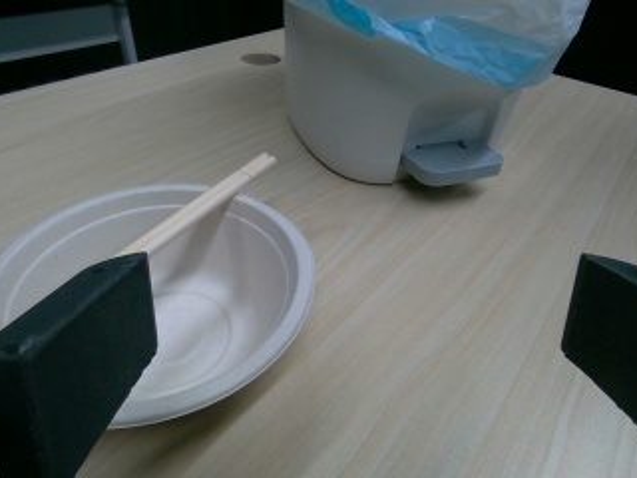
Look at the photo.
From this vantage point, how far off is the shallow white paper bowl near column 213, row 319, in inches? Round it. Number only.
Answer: 9
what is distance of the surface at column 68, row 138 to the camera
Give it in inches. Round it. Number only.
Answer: 14
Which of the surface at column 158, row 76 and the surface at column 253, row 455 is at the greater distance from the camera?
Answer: surface at column 158, row 76
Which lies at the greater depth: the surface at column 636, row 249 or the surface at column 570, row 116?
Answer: surface at column 570, row 116
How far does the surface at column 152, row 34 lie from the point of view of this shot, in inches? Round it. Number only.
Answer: 80
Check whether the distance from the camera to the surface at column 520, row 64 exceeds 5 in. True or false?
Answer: True.
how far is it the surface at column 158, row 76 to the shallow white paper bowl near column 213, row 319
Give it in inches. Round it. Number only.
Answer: 14
